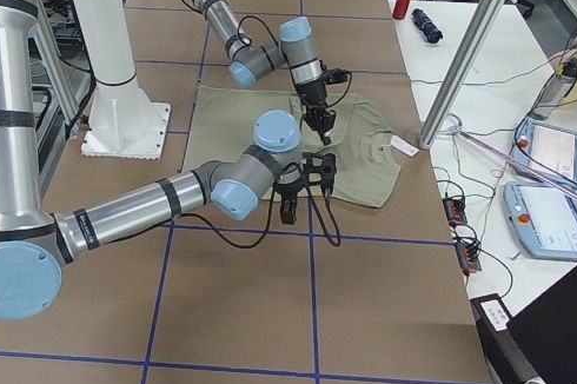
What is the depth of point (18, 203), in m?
0.594
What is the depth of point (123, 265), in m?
1.176
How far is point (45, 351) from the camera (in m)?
1.035
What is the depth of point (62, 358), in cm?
102.7
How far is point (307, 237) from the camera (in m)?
1.230
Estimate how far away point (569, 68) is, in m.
1.547
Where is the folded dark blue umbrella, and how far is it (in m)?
(422, 21), 2.040 m
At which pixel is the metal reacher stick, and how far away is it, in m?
(525, 166), 1.494 m
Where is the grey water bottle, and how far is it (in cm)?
(559, 85), 156.9 cm
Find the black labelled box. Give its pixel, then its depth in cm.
(511, 371), 106.5 cm
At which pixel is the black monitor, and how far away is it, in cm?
(563, 332), 86.5 cm
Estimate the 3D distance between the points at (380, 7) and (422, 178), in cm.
106.8
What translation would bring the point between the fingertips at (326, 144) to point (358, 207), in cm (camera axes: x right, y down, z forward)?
10.9, 17.6, 6.3
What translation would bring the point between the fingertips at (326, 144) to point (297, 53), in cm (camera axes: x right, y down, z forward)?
-10.3, -20.4, -12.3
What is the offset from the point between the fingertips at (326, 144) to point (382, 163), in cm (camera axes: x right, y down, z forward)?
21.2, 2.5, 15.7
